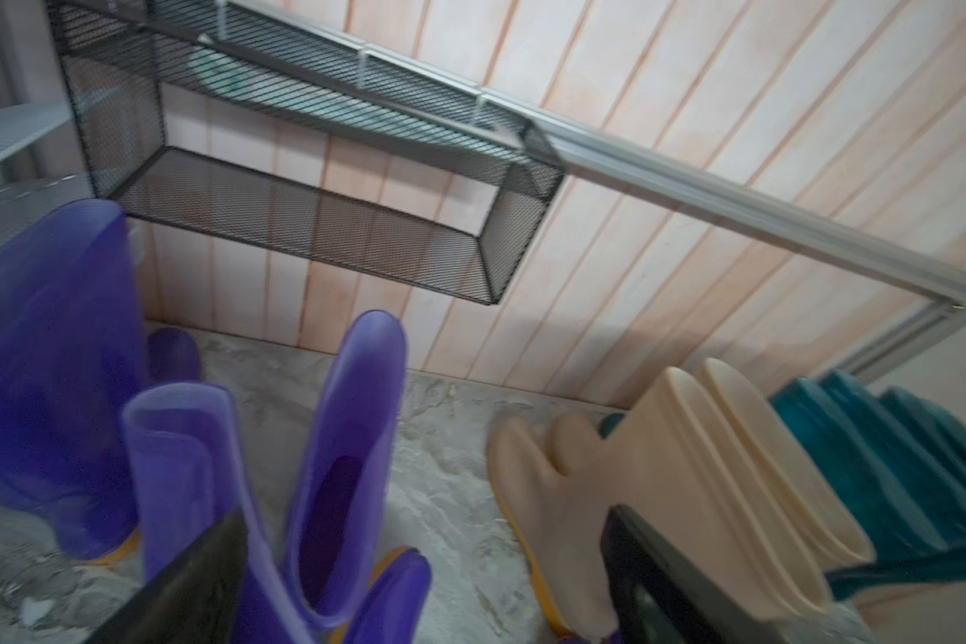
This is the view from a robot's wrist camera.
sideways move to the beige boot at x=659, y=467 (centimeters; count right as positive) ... 20
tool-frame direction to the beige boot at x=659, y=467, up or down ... down
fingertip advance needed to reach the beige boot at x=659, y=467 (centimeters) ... 17
